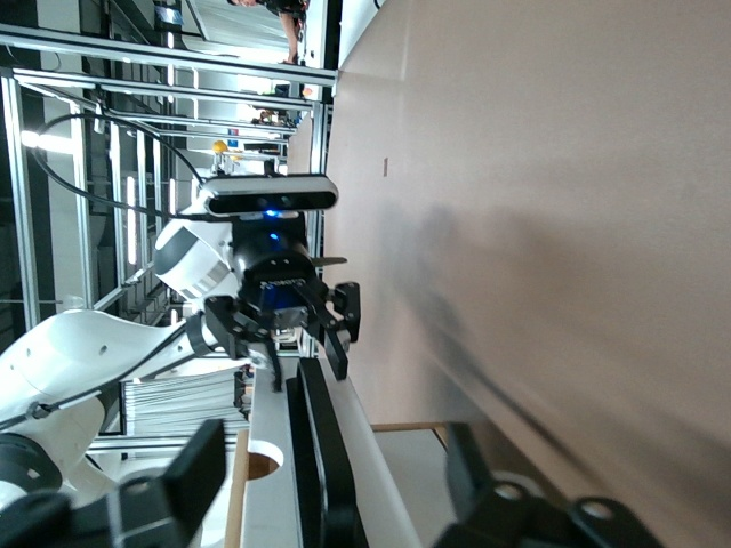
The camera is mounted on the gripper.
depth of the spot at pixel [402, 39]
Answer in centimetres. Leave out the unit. 63.9
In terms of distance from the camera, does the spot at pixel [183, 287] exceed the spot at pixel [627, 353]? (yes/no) yes
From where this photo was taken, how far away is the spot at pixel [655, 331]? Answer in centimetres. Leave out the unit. 21.2
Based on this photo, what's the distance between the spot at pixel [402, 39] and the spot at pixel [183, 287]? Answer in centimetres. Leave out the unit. 46.5
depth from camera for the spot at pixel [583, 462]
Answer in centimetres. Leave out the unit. 25.7
